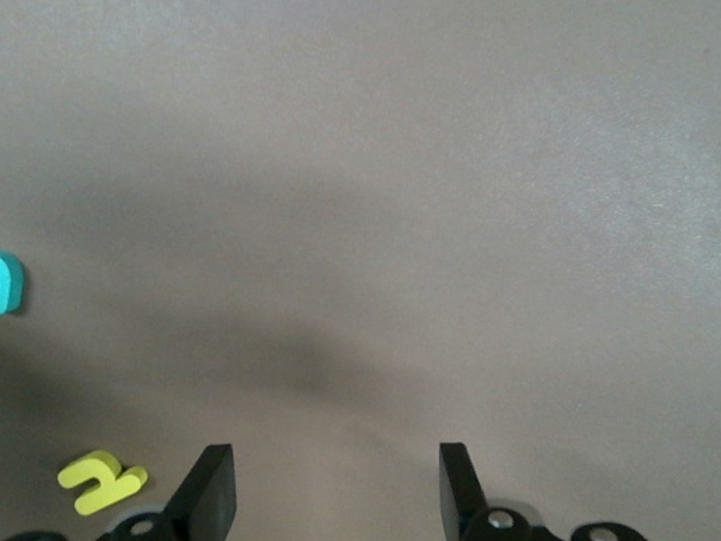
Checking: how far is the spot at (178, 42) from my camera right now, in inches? 8.5
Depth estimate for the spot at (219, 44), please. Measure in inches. 8.4
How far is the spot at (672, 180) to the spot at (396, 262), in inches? 4.4
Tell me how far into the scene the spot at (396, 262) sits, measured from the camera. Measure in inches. 8.7
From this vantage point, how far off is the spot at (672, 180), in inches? 8.1
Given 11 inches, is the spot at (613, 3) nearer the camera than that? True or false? true
